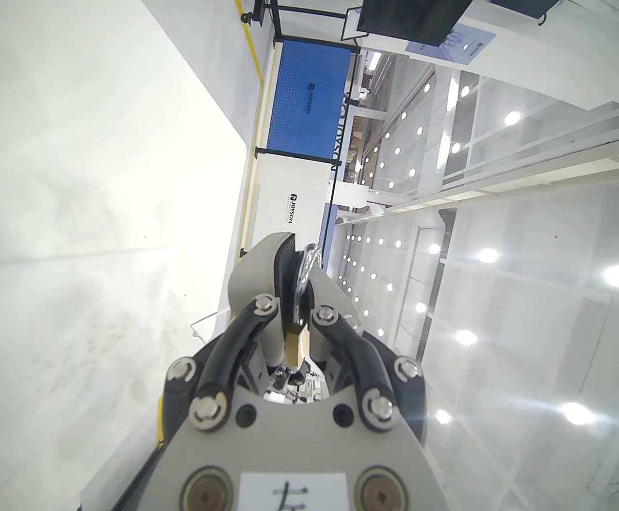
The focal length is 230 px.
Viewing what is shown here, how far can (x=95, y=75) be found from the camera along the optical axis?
0.192 meters

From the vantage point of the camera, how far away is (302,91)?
115.72 inches

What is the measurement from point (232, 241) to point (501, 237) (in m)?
8.060

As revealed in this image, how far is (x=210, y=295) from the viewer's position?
63.1 centimetres

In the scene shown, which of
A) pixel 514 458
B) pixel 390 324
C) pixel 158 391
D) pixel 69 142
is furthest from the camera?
pixel 390 324

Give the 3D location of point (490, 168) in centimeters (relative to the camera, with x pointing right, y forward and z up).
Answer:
(545.8, 640.2, 251.6)

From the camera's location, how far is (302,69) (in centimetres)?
288.7

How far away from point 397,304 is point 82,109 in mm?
11082

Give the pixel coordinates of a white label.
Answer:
[294,491]

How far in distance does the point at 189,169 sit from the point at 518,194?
891.1 cm

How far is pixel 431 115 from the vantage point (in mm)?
8295

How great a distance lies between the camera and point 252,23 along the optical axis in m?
2.084

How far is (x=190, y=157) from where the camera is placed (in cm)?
38.5

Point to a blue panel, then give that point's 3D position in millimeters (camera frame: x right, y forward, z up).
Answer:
(309,106), at (113, 2969, 1937)

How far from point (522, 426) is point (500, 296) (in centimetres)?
344.2

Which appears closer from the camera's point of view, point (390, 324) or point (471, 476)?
point (471, 476)

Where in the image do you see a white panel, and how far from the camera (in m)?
(292, 208), 3.230 m

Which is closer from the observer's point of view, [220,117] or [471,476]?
[220,117]

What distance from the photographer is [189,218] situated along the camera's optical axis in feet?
1.393

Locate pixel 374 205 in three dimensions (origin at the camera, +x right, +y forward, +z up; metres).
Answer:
(3.304, 10.373, 2.246)
